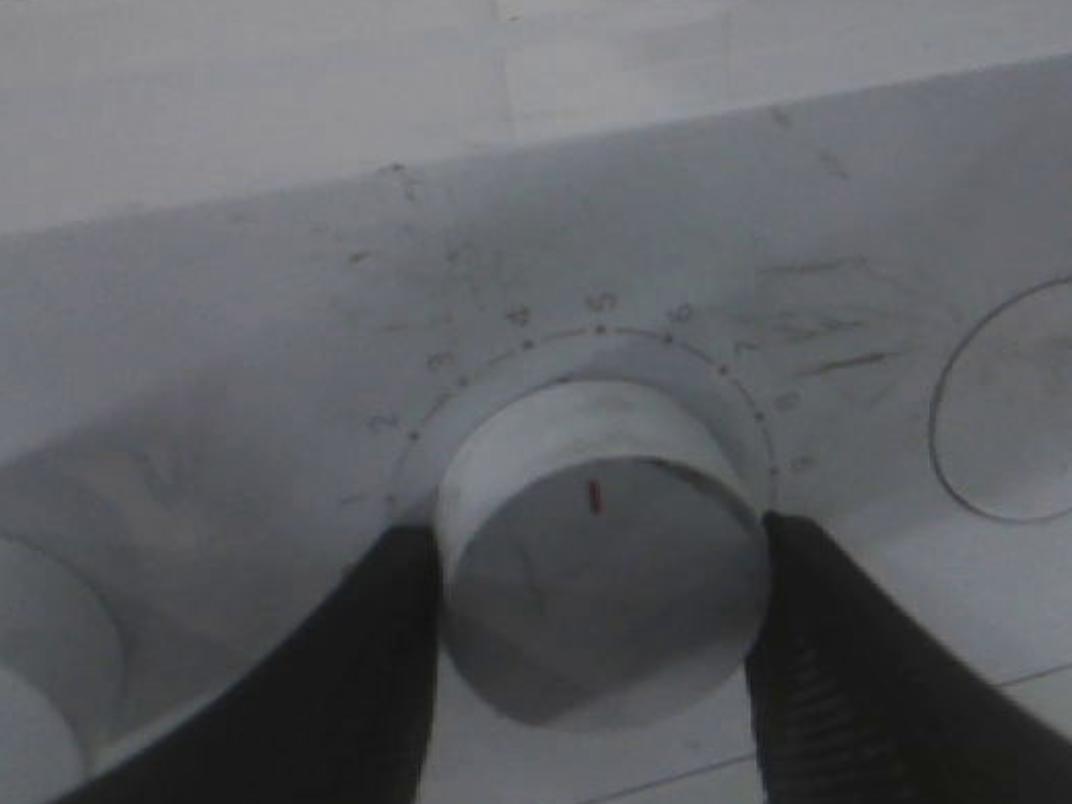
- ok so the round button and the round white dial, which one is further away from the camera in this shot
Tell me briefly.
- The round button is the more distant one.
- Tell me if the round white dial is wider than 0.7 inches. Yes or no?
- Yes.
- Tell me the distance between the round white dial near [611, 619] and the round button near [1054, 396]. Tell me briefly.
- Straight line: 2.7 inches.
